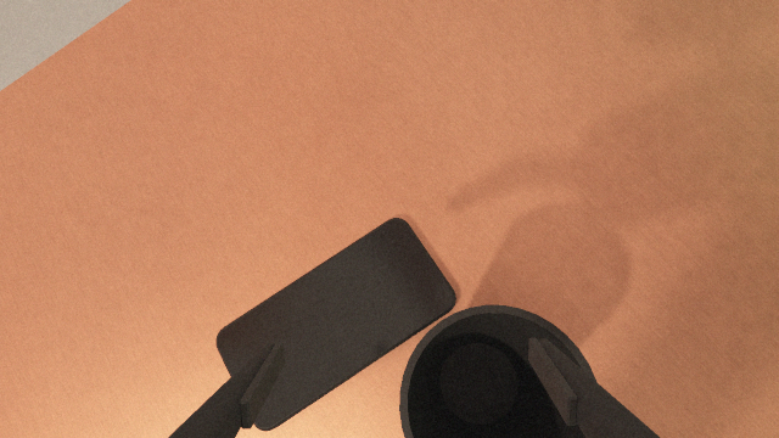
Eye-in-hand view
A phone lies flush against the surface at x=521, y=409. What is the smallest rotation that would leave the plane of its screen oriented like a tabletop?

84°

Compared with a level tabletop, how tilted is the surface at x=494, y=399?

0°

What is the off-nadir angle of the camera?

17°

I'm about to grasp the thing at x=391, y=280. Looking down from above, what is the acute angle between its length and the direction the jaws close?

32°

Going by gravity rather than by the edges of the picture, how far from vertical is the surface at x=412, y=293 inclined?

90°

